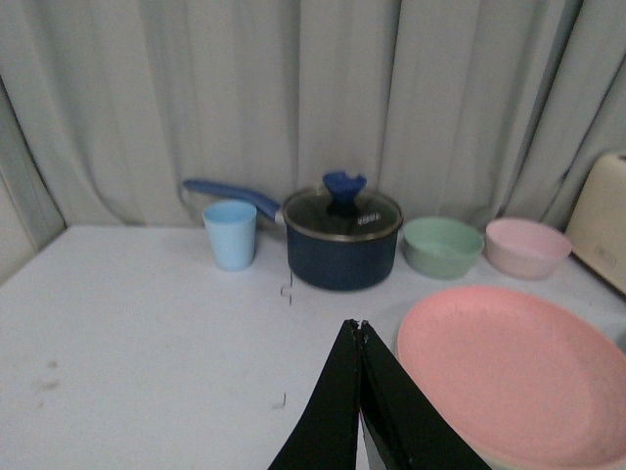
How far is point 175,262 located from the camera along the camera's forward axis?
59.1cm

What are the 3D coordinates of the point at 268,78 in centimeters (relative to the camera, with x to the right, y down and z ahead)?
(-5.9, -21.8, 52.4)

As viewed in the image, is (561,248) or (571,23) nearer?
(571,23)

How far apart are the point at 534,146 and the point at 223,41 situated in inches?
18.48

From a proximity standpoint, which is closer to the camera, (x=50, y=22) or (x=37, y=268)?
(x=50, y=22)

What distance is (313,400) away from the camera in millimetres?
71

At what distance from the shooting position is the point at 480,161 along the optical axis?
1.955 ft

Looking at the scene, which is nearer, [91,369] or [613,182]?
[91,369]

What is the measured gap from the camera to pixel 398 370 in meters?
0.080

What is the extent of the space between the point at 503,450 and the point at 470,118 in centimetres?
42.6

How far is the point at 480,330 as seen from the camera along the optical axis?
0.466 metres

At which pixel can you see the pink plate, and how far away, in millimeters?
(508, 372), 411 millimeters

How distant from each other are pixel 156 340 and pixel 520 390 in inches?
15.80

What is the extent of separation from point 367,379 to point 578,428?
387 millimetres

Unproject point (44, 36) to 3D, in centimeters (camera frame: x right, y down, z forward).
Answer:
(-34.4, -26.2, 49.7)

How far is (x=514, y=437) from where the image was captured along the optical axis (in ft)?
1.137

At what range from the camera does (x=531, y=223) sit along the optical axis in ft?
2.068

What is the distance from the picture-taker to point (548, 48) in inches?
19.56
